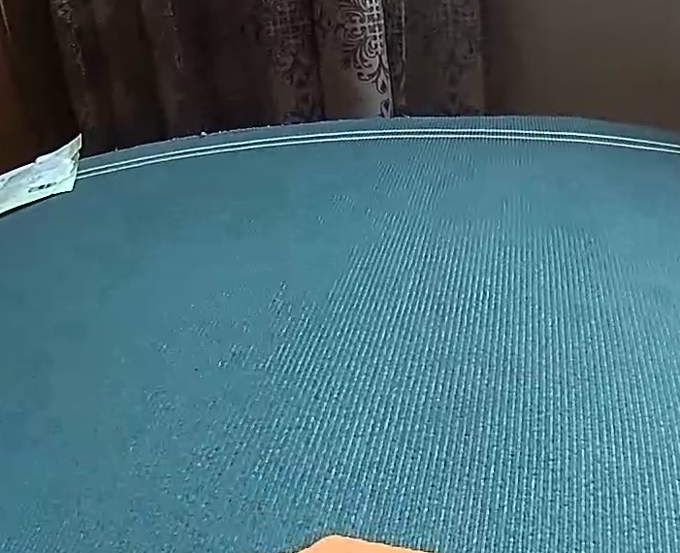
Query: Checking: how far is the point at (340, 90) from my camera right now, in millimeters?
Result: Depth: 596 millimeters.
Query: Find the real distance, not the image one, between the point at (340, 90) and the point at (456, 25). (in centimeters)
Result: About 13.6 centimeters, straight-line.
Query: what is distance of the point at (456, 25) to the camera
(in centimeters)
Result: Depth: 57.6 centimeters.
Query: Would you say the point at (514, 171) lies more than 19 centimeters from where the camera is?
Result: Yep.
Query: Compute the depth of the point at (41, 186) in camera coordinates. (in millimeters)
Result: 414 millimeters from the camera.
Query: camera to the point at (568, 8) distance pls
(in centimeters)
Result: It's roughly 50.7 centimeters from the lens.
